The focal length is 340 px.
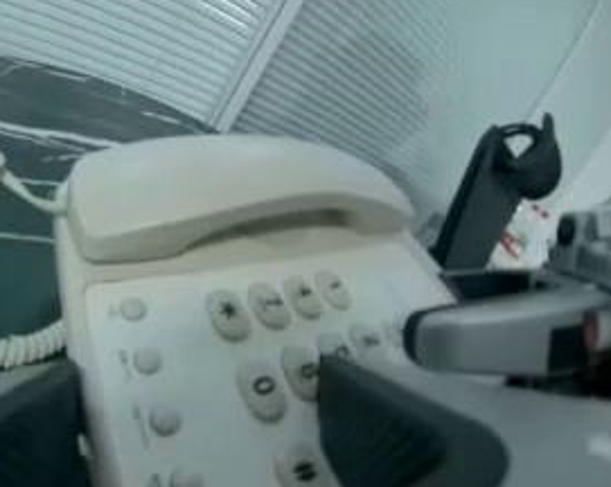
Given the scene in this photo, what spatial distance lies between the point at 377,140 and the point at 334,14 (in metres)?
0.40

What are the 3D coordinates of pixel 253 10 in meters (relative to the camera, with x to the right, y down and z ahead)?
(-0.073, -0.454, 0.578)

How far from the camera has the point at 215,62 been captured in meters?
0.61

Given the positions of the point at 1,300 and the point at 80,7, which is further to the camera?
the point at 80,7

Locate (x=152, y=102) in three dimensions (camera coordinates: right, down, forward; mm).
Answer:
(-266, -259, 538)

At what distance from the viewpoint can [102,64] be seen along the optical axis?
19.49 inches

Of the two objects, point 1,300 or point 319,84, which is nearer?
point 1,300

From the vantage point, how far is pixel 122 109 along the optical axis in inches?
17.64

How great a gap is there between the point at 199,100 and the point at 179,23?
16.8 centimetres

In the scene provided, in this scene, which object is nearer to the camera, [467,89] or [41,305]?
[41,305]

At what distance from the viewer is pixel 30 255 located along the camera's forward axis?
18.8 centimetres

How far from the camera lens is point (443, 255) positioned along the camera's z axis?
2.822 feet

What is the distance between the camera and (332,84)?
2.587 ft

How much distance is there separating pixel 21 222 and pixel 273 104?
65.0 centimetres

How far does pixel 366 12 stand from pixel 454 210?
48.6 centimetres

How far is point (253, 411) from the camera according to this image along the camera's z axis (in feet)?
0.30

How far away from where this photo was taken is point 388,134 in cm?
99.9
